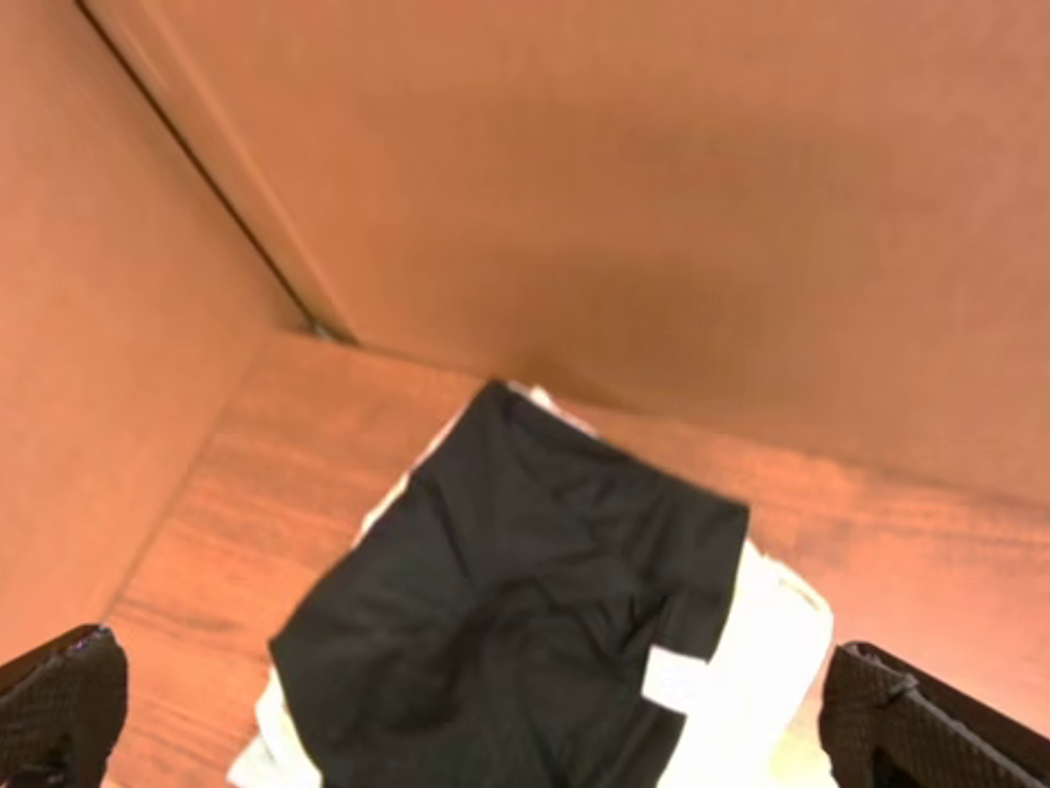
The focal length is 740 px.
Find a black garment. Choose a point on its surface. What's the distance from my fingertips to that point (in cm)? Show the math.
Where the fingertips would meet: at (471, 667), depth ≈ 9.5 cm
Black garment: at (545, 563), depth ≈ 42.8 cm
Ahead = object depth − fingertip depth = 42.8 − 9.5 = 33.3 cm
Right of the fingertips ≈ 3.9 cm
Down from the fingertips ≈ 5.7 cm
Total distance = √(ahead² + right² + down²) = √(33.3² + 3.9² + 5.7²) = 34.0 cm
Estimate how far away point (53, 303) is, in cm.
45.3
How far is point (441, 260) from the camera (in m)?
0.48
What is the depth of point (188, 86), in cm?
40.8
